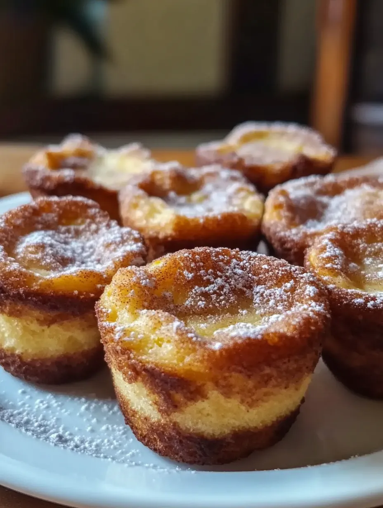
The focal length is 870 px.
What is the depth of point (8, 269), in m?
0.281
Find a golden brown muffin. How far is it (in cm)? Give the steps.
Position in the image: (212, 351)
Edges: (116, 391), (326, 300)
Apparent size = √((326 − 116)² + (391 − 300)²) = 229 px
Actual size ≈ 6.7 cm
Depth = focal length × actual size / apparent size = 870 × 6.7 / 229 = 25.5 cm
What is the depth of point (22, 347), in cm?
28.6
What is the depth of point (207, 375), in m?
0.241
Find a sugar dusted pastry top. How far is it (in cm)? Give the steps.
Position in the image: (213, 308)
Edges: (100, 310), (325, 306)
Apparent size = √((325 − 100)² + (310 − 306)²) = 225 px
Actual size ≈ 6.8 cm
Depth = focal length × actual size / apparent size = 870 × 6.8 / 225 = 26.3 cm
